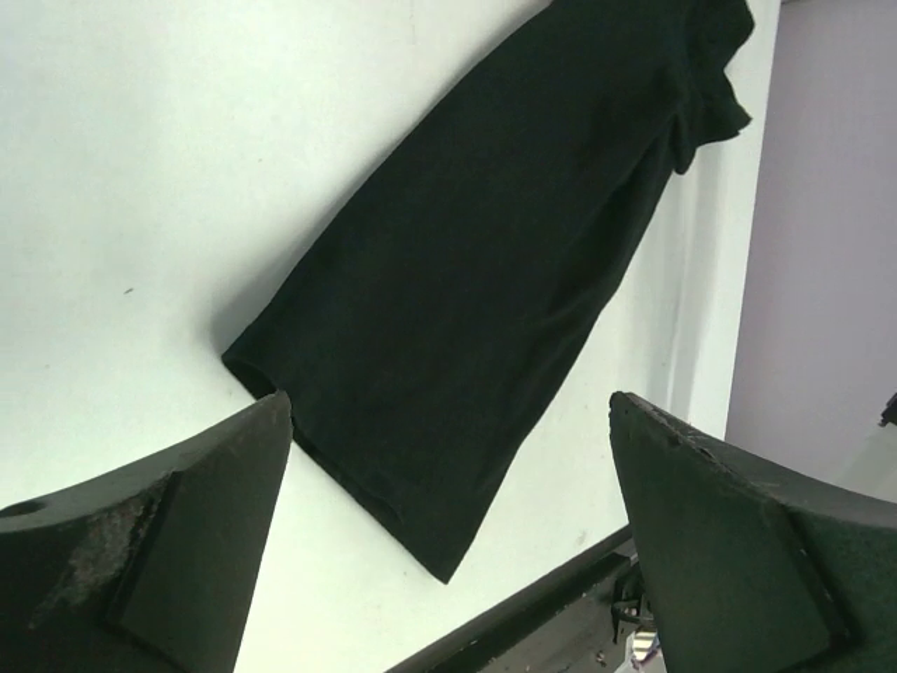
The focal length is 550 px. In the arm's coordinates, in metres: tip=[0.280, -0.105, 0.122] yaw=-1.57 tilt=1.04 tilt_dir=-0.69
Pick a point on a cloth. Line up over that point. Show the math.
Cloth: at (425, 332)
Going straight down, the gripper lands at: (253, 357)
Error right in the image ~ 0.099 m
Error up in the image ~ -0.001 m
Image right, in the arm's axes = (cos(yaw), sin(yaw)) = (cos(-1.57), sin(-1.57)) = (0.001, -1.000)
Image up, in the arm's axes = (-sin(yaw), cos(yaw)) = (1.000, 0.001)
Move = error right * image right + error up * image up = 0.099 * (0.001, -1.000) + (-0.001) * (1.000, 0.001) = (-0.001, -0.099) m
Target = tip + move = (0.280, -0.105) + (-0.001, -0.099) = (0.279, -0.204) m
Length of the move = sqrt((-0.001)**2 + (-0.099)**2) = 0.099 m
Already lined up (within 0.02 m)? 0.099 >= 0.02, so no
